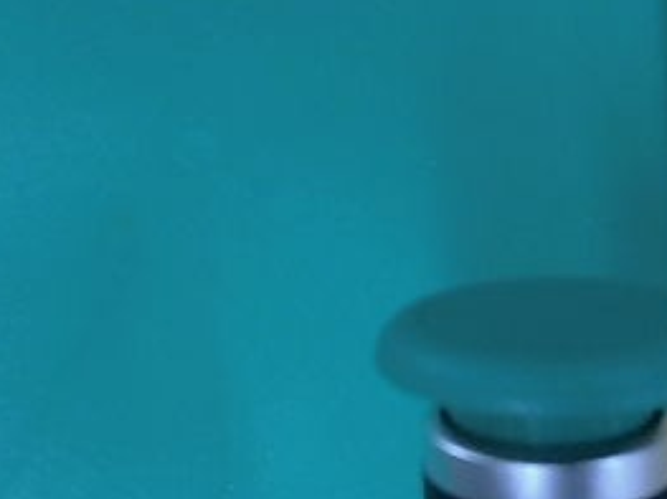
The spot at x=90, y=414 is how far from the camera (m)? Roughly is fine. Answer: 0.21 meters
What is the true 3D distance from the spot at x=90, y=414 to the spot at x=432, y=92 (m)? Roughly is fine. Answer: 0.08 meters
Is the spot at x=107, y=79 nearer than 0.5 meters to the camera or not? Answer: yes
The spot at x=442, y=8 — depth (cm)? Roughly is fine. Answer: 22 centimeters
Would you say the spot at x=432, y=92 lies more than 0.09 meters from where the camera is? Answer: yes
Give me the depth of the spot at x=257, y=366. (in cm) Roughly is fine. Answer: 21 centimeters
